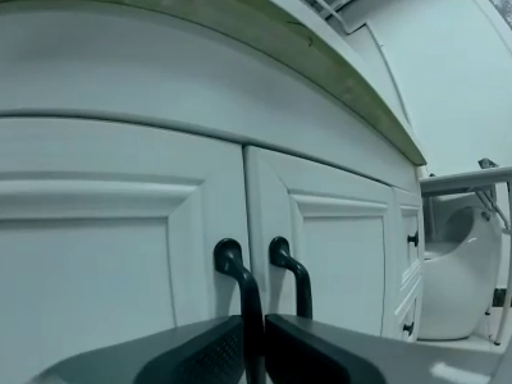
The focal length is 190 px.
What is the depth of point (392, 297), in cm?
26.5
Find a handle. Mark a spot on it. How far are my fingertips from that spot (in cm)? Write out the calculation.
Where the fingertips would meet: pixel (258, 302), depth ≈ 11.0 cm
Handle: pixel (280, 250), depth ≈ 12.0 cm
Forward = object depth - fingertip depth = 12.0 - 11.0 = 1.0 cm
Right of the fingertips ≈ 1.5 cm
Down from the fingertips ≈ -3.1 cm
Distance = sqrt(forward^2 + right^2 + down^2) = sqrt(1.0^2 + 1.5^2 + (-3.1)^2) = 3.6 cm
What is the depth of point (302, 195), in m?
0.143
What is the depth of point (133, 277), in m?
0.076
